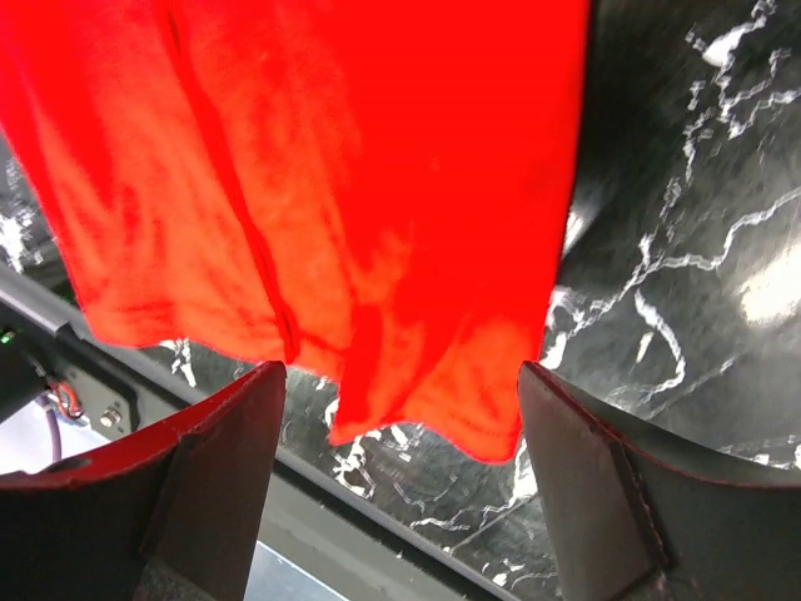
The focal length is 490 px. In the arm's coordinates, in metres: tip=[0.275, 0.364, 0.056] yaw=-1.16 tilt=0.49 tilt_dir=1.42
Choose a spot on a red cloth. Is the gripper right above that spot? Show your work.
Red cloth: pixel (316, 184)
Spot straight below the gripper: (445, 301)
Error right in the picture ≈ -0.052 m
Error up in the picture ≈ 0.037 m
Picture right, in the arm's axes = (cos(yaw), sin(yaw)) = (cos(-1.16), sin(-1.16)) = (0.399, -0.917)
Picture up, in the arm's axes = (-sin(yaw), cos(yaw)) = (0.917, 0.399)
Move = error right × picture right + error up × picture up = -0.052 × (0.399, -0.917) + 0.037 × (0.917, 0.399) = (0.013, 0.062) m
Goal = tip + move = (0.275, 0.364) + (0.013, 0.062) = (0.288, 0.426) m
Distance to move = √(0.013² + 0.062²) = 0.063 m
Lined up (within 0.02 m)? 0.063 ≥ 0.02, so no
